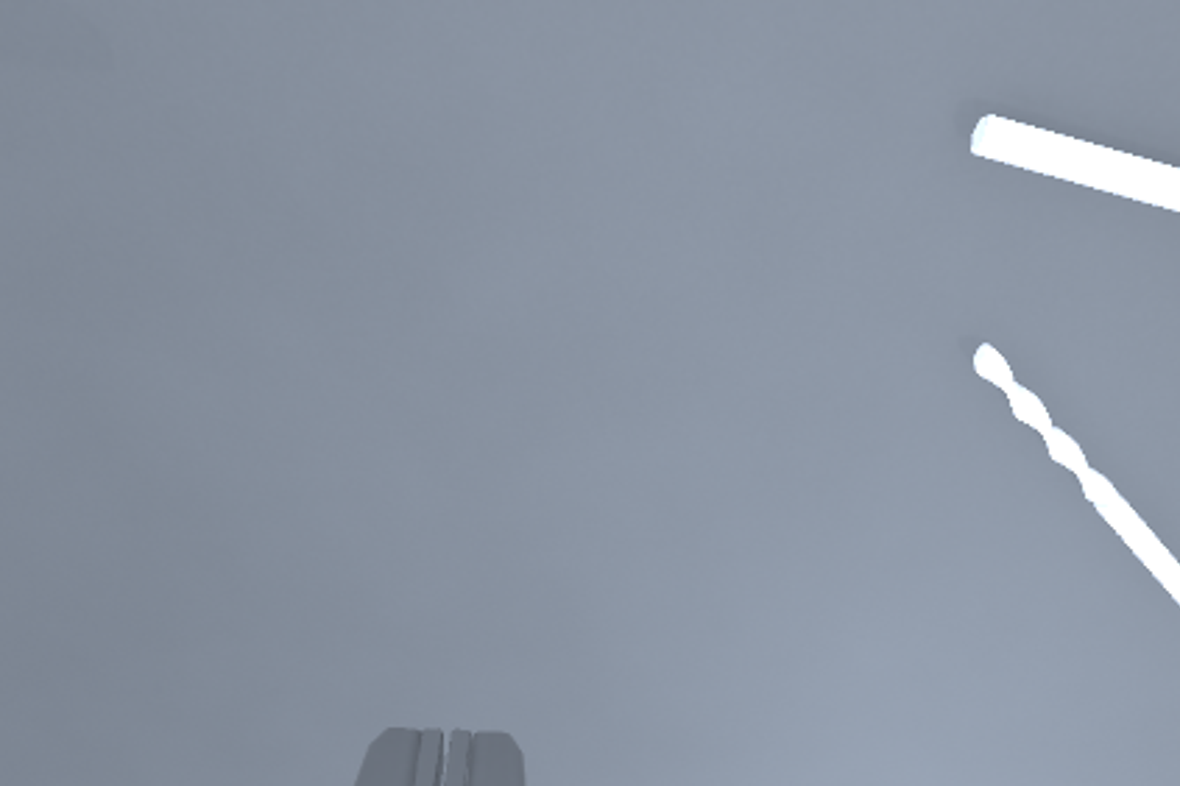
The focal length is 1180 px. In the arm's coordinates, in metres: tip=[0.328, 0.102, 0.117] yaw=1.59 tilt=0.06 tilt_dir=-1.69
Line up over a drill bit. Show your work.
Drill bit: at (1094, 483)
Going straight down, the gripper lands at: (541, 316)
Offset right in the picture ~ 0.072 m
Offset up in the picture ~ -0.017 m
Picture right, in the arm's axes = (cos(yaw), sin(yaw)) = (cos(1.59), sin(1.59)) = (-0.019, 1.000)
Picture up, in the arm's axes = (-sin(yaw), cos(yaw)) = (-1.000, -0.019)
Move = offset right * picture right + offset up * picture up = 0.072 * (-0.019, 1.000) + (-0.017) * (-1.000, -0.019) = (0.016, 0.072) m
New position = tip + move = (0.328, 0.102) + (0.016, 0.072) = (0.344, 0.174) m
Length of the move = sqrt(0.016**2 + 0.072**2) = 0.074 m
Lined up before moving (within 0.02 m)? 0.074 >= 0.02, so no
